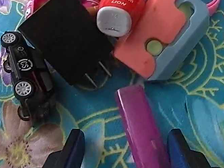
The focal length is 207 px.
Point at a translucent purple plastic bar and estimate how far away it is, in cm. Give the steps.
Position in the image: (146, 146)
Edge pixels: (131, 153), (164, 143)
Size in the image = √((164 - 131)² + (153 - 143)²) = 34 px
Physical size ≈ 1.9 cm
Distance from the camera = focal length · physical size / size in the image = 207 · 1.9 / 34 = 11.6 cm
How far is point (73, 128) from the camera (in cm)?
13.0
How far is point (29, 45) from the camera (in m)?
0.138
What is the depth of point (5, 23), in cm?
17.7
